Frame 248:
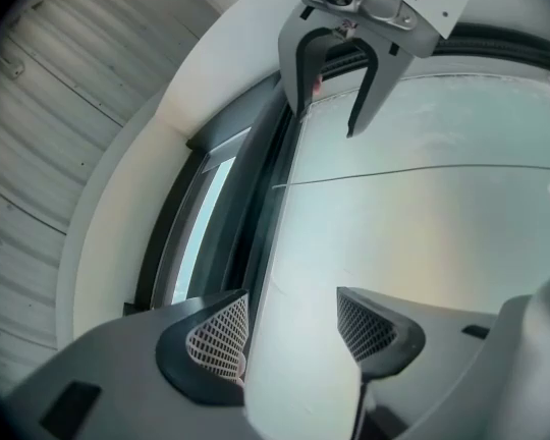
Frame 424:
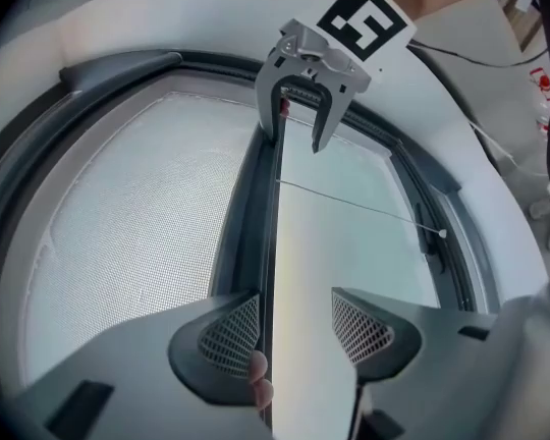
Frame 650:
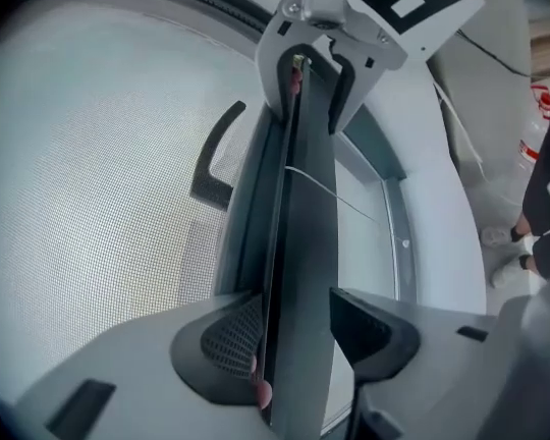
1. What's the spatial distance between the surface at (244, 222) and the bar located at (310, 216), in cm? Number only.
5.7
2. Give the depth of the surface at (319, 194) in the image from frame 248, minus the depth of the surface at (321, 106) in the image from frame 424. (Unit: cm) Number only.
8.1
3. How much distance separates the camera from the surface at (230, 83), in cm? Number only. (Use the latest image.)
23.2
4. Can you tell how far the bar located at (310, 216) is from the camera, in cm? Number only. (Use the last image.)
12.9
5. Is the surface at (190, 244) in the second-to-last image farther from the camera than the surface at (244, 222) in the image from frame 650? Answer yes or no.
yes
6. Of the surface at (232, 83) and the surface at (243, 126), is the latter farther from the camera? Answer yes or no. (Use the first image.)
yes
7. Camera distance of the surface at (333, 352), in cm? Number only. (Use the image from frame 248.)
13.8
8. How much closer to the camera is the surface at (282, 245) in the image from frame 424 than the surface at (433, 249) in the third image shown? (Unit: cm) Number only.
25.3
